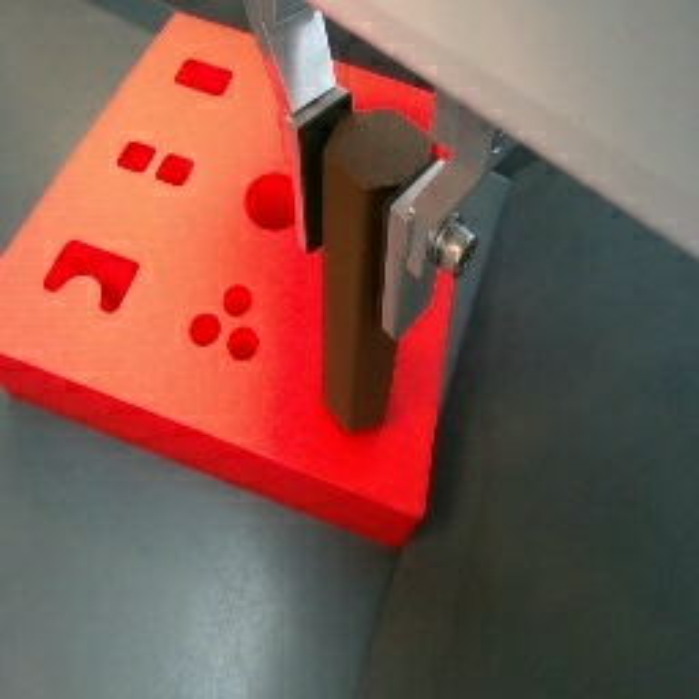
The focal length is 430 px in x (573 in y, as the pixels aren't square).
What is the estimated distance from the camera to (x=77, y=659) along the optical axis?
7.61 inches

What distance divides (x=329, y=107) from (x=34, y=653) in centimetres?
21.9

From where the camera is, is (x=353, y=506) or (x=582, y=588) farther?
(x=353, y=506)

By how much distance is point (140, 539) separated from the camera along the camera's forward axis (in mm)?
216

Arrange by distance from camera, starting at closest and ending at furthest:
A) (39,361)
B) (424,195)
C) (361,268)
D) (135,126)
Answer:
(424,195)
(361,268)
(39,361)
(135,126)

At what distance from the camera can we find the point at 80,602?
7.97 inches

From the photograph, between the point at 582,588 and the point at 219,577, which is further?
the point at 219,577

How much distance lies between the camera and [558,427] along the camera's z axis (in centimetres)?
19.8

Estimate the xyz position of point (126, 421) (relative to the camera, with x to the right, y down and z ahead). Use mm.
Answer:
(-107, 27, 212)

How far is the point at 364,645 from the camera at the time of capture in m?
0.206

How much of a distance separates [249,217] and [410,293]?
0.151 m

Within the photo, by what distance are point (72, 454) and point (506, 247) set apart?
0.290 metres

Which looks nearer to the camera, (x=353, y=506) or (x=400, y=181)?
(x=400, y=181)

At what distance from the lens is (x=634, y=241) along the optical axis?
0.745 feet

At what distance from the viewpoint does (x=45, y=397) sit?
0.224 m

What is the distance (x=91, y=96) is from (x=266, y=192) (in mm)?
196

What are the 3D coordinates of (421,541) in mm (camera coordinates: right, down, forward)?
(41, 73, 215)

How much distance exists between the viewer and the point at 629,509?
0.521ft

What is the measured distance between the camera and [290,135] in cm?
13.4

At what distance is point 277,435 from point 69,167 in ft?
0.580

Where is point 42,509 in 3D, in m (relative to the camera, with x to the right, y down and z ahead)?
(-0.154, 0.062, 0.217)

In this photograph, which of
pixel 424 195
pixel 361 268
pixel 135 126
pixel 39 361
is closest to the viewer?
pixel 424 195

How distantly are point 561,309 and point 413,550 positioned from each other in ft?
0.421
